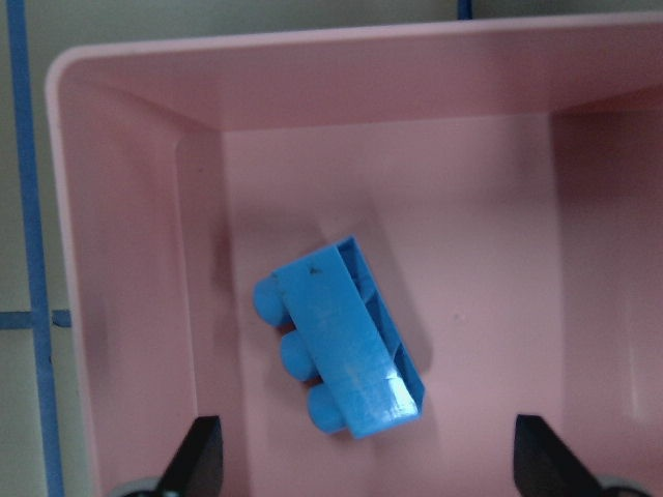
From the camera's point of view, which is nearer: the surface at [610, 222] or the surface at [583, 25]? Reply in plain English.
Answer:
Between the surface at [610, 222] and the surface at [583, 25], the lens is nearest to the surface at [583, 25].
Could you check if the surface at [113, 393] is closer to the camera than 9 cm?
Answer:
No.
How far away from the viewer does the surface at [256, 338] sit? Reply in plain English.
Answer:
Looking through the camera, the surface at [256, 338] is about 28.0 cm away.
